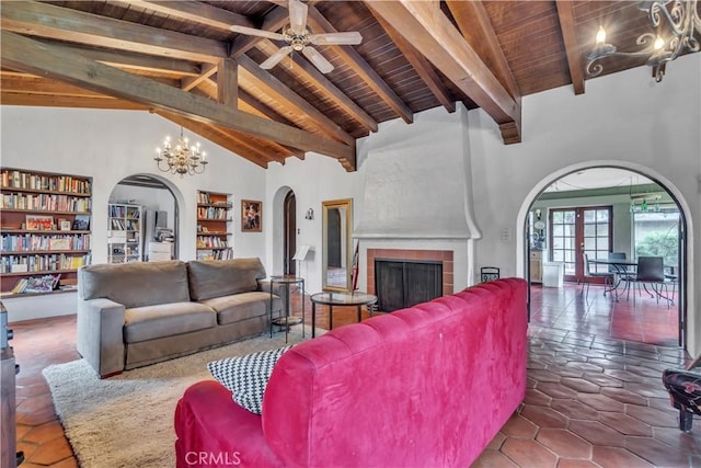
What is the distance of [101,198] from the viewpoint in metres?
5.49

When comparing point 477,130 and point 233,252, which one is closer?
point 477,130

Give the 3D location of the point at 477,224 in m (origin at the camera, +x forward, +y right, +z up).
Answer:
(4.73, 1.79, 0.14)

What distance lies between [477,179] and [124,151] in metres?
5.77

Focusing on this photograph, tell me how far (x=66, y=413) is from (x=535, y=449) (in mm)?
3044

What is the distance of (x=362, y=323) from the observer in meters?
1.16

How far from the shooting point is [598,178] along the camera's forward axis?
7176mm

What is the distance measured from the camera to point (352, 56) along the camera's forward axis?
388 centimetres

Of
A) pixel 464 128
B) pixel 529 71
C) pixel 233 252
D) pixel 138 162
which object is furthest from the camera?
pixel 233 252

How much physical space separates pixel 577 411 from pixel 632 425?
0.30m

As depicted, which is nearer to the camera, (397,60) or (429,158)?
(397,60)

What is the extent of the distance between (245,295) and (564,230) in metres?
8.69

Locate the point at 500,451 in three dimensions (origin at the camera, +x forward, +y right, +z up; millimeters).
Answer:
(1966, 877, -1272)

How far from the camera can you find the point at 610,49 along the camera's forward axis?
1.94 meters

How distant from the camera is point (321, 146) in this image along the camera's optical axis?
5.43 meters

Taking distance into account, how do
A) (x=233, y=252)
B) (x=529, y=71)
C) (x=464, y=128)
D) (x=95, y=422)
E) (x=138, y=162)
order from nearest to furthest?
(x=95, y=422) < (x=529, y=71) < (x=464, y=128) < (x=138, y=162) < (x=233, y=252)

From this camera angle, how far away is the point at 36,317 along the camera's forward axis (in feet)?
16.0

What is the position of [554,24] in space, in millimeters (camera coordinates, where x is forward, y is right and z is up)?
(3248, 1979, 2027)

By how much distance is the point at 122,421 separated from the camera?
219cm

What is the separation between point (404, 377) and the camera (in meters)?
1.19

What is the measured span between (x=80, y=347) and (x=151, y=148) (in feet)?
12.9

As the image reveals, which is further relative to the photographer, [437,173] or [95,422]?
[437,173]

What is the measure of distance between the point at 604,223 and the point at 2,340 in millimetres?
10639
